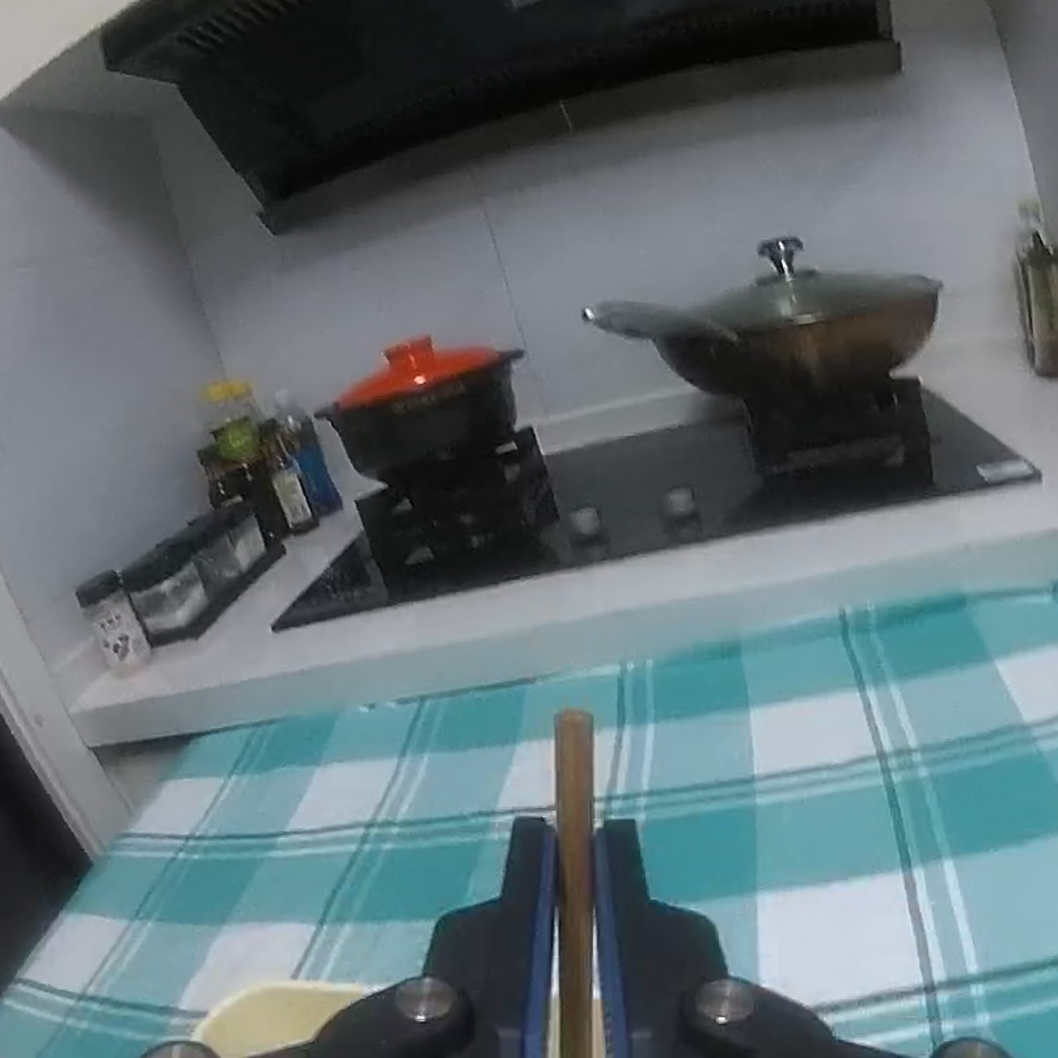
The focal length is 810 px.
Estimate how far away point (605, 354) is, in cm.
109.7
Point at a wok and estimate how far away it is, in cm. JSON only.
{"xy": [796, 333], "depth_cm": 67.3}
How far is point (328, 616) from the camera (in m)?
0.774
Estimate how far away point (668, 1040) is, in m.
0.074
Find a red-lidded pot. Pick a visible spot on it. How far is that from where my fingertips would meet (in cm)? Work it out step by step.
Where the fingertips would meet: pixel (574, 849), depth ≈ 12.9 cm
Red-lidded pot: pixel (434, 403), depth ≈ 81.6 cm
Forward = object depth − fingertip depth = 81.6 − 12.9 = 68.7 cm
Right of the fingertips ≈ -14.2 cm
Down from the fingertips ≈ -27.1 cm
Straight-line distance = √(forward² + right² + down²) = √(68.7² + (-14.2)² + (-27.1)²) = 75.2 cm
